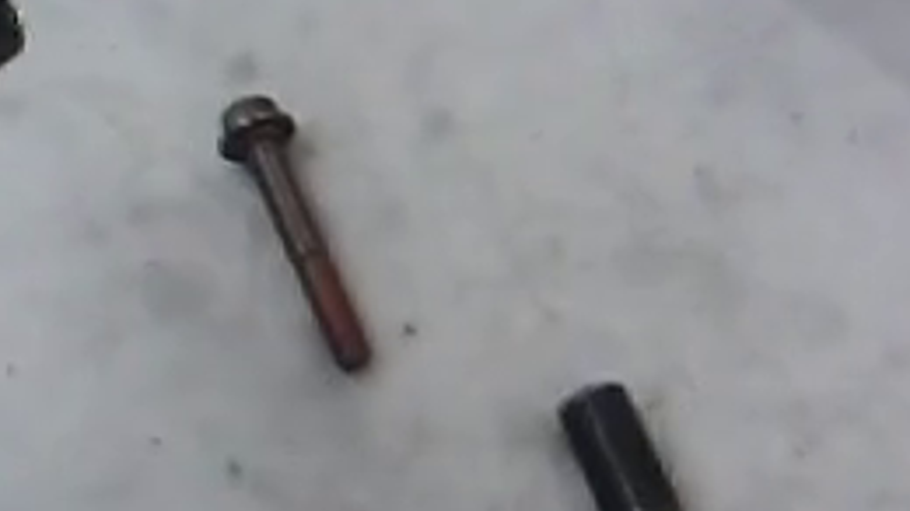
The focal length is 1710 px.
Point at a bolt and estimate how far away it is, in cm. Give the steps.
Position in the image: (253, 127)
Opposite edges: (244, 98), (333, 359)
Span in pixels = sqrt((333 - 244)**2 + (359 - 98)**2) = 276 px
True span ~ 7.1 cm
Distance from the camera = focal length * true span / span in pixels = 1710 * 7.1 / 276 = 44.0 cm
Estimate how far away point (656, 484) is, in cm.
39.1
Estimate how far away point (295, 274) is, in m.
0.432
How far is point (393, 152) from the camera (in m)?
0.442
